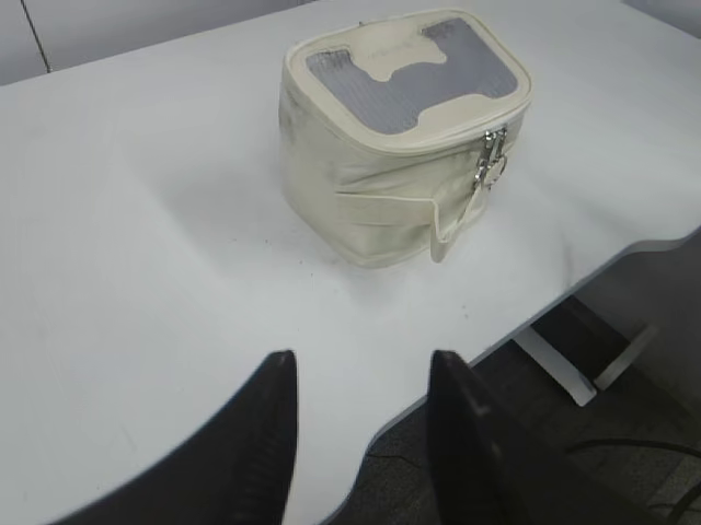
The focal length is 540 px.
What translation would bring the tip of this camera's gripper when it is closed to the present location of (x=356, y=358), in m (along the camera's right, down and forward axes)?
(0.002, 0.051, 0.289)

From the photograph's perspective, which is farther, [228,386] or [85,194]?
[85,194]

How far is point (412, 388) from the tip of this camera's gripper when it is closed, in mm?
286

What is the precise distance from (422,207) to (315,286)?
0.370 ft

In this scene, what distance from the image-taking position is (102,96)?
0.620 metres

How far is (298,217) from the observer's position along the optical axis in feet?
1.664

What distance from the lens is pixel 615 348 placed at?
1218 mm

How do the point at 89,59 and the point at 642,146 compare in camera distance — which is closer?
the point at 642,146

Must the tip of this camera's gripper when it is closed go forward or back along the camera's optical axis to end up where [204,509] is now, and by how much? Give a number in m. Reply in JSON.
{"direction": "back", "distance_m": 0.057}

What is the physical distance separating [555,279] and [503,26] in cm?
46.9

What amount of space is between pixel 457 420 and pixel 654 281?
3.700 feet

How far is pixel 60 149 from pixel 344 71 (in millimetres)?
325

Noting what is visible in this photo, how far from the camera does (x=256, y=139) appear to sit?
582mm

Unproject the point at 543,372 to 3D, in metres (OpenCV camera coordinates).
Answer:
(0.433, 0.287, 1.216)

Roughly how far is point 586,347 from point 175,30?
1.045 metres

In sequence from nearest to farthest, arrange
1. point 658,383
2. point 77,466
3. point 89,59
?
point 77,466, point 89,59, point 658,383

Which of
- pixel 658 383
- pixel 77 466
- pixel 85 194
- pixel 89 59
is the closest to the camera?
pixel 77 466

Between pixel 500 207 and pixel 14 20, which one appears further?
pixel 14 20

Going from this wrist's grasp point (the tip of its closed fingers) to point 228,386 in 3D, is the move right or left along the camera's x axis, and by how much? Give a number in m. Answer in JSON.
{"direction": "left", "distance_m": 0.091}

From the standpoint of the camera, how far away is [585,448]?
1103mm

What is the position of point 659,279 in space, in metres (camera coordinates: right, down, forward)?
(0.598, 0.068, 1.051)

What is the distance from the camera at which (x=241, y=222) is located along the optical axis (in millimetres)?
498

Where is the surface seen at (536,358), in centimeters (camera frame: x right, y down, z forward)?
(41.5, 25.5, 121.2)

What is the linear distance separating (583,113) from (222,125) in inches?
16.56

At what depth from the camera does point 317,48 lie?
42.5 cm

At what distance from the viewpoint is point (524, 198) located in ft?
1.769

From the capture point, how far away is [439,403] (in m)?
0.105
